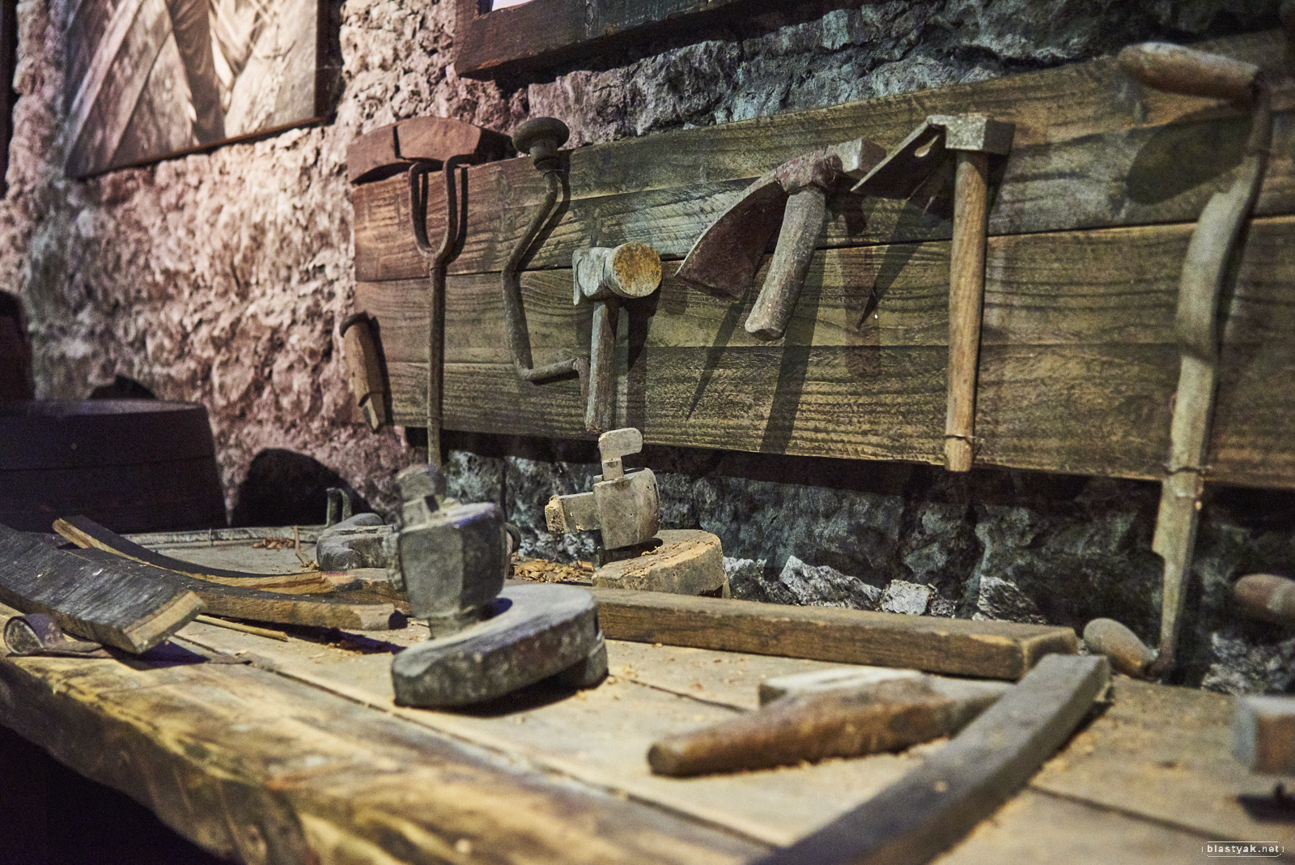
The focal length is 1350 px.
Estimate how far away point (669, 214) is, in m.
1.55
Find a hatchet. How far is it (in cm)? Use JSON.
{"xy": [757, 227], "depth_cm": 145.1}
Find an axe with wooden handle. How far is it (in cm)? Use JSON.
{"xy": [962, 251], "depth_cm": 128.3}
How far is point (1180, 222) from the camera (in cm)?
119.5
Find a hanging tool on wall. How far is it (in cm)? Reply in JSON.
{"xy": [1193, 328], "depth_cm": 115.7}
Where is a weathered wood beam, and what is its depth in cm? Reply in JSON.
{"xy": [832, 632], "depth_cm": 124.4}
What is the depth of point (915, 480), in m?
1.43
